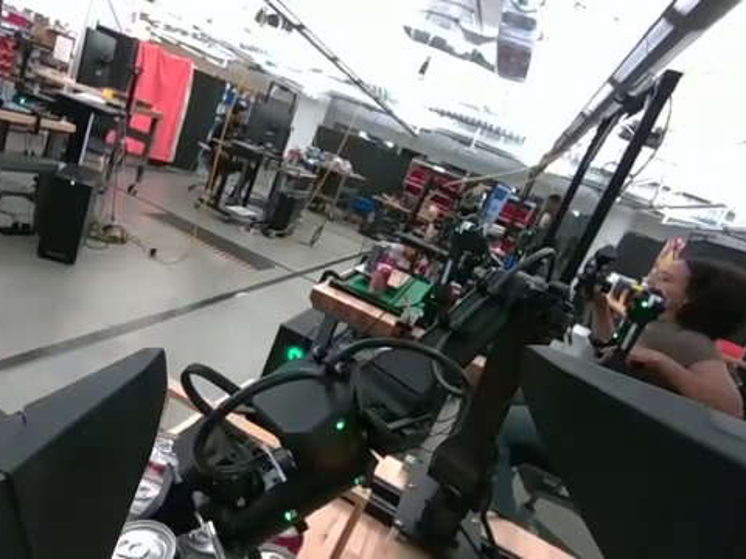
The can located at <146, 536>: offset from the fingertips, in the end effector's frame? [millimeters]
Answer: left: 136mm, then down: 271mm, then forward: 210mm
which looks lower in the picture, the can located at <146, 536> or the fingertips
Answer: the can located at <146, 536>
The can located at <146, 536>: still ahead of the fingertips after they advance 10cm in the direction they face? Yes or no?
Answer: yes
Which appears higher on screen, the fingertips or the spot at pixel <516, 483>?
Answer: the fingertips
